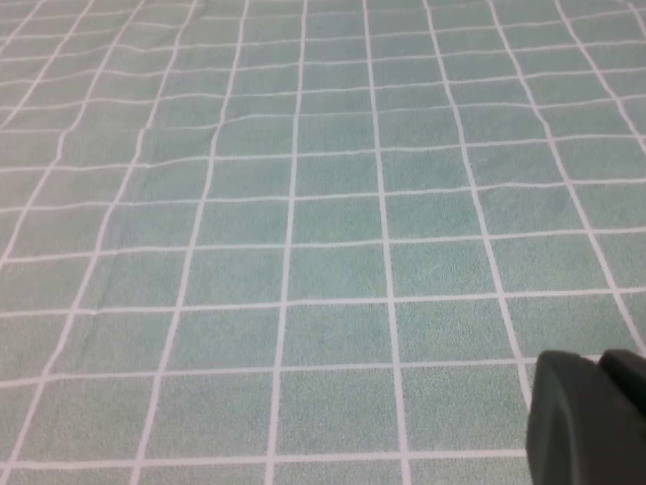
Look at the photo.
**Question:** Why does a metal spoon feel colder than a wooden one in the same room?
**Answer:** Metal conducts heat away from your hand faster than wood does.

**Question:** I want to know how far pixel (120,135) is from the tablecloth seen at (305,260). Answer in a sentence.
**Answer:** It comes to 0.170 metres.

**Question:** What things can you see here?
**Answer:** A green checked cloth-like surface and part of a dark gripper.

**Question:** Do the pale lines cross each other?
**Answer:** Yes, they form a grid.

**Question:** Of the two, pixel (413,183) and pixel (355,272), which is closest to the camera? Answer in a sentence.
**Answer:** That would be pixel (355,272).

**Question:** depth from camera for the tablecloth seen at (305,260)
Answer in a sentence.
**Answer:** The camera is 0.323 metres from the tablecloth seen at (305,260).

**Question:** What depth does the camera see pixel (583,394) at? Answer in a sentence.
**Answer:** Its depth is about 0.092 metres.

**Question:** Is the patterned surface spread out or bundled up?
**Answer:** It is spread out, with some slight ripples.

